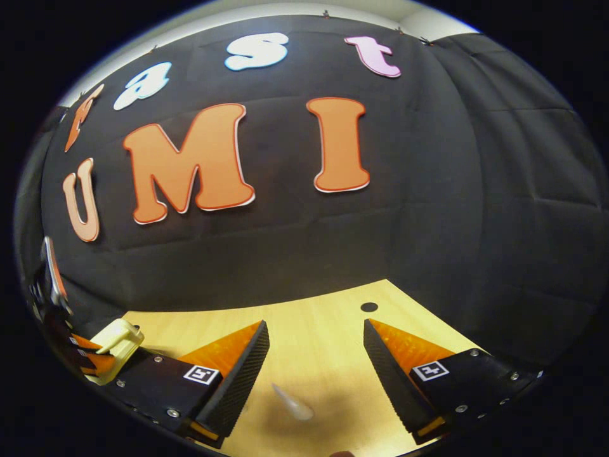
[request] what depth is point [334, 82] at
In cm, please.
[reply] 44.7 centimeters
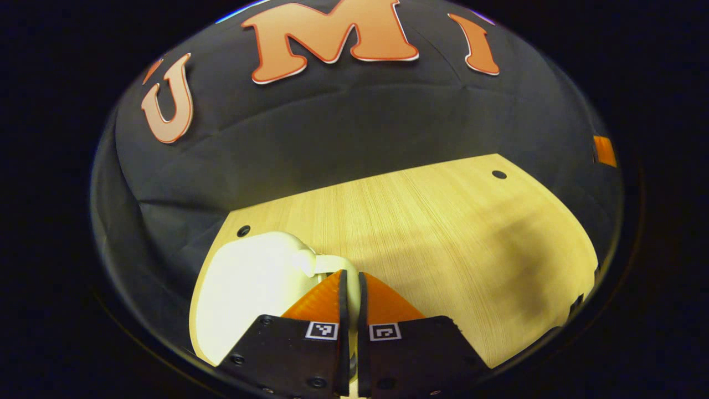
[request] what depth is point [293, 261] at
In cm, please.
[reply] 17.0 centimeters
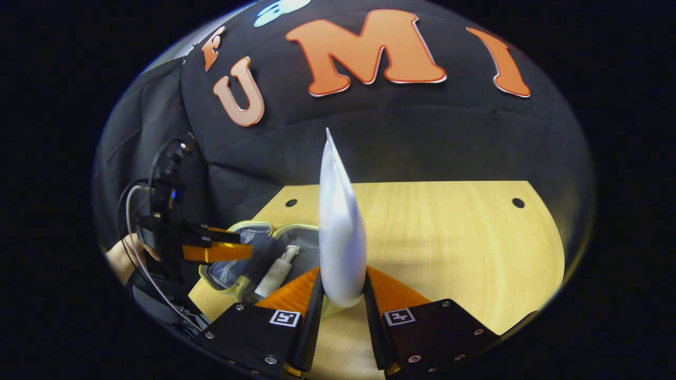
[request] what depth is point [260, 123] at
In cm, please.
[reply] 52.9 centimeters
